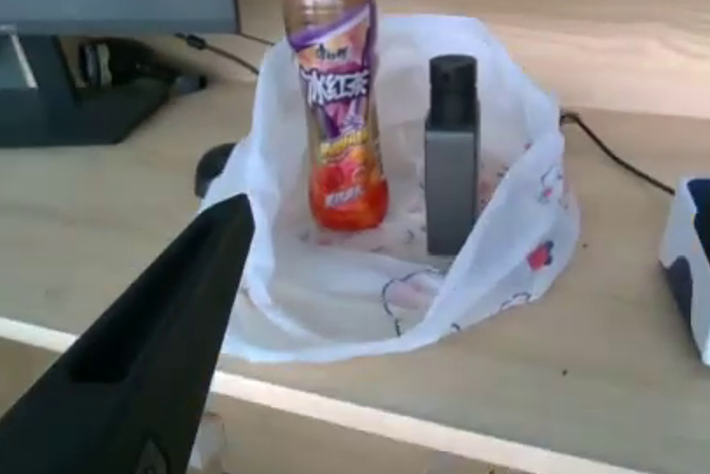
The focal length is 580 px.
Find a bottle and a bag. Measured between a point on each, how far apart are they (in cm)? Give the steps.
Bottle: at (327, 0), depth ≈ 38.8 cm
Bag: at (352, 289), depth ≈ 40.0 cm
Offset in the image plane ≈ 19.6 cm
Depth offset = 40.0 − 38.8 = 1.2 cm
Total distance = √(offset in the image plane² + depth offset²) = √(19.6² + 1.2²) = 19.6 cm
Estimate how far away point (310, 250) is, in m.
0.44
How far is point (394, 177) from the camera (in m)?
0.55
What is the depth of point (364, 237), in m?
0.47
